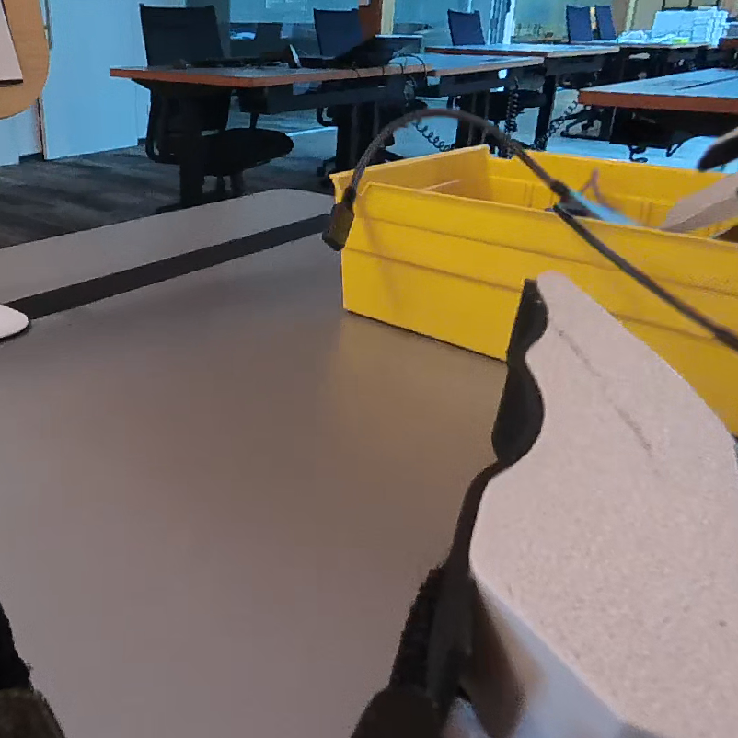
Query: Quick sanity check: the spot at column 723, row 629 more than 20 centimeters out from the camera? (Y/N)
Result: N.
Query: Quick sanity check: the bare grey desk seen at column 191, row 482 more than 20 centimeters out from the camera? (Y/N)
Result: Y.
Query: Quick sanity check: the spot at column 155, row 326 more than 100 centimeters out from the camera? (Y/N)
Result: N.
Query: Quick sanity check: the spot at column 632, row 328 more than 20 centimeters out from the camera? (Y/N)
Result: Y.
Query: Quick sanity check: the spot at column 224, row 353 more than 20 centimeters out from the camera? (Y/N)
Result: Y.
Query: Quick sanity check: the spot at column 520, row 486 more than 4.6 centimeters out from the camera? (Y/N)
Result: Y.
